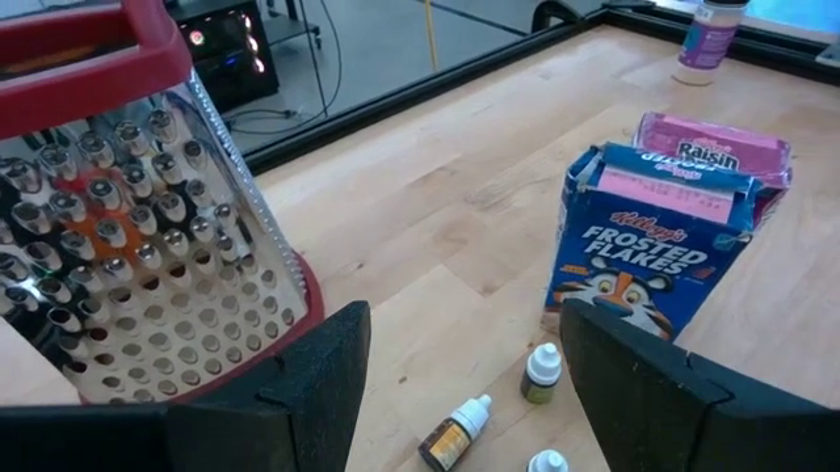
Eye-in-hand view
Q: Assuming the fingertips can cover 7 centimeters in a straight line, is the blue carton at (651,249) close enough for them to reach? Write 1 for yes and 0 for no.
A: 0
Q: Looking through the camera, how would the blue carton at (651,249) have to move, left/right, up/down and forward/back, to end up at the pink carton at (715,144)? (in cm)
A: Right: 4.3 centimeters / up: 5.3 centimeters / forward: 1.7 centimeters.
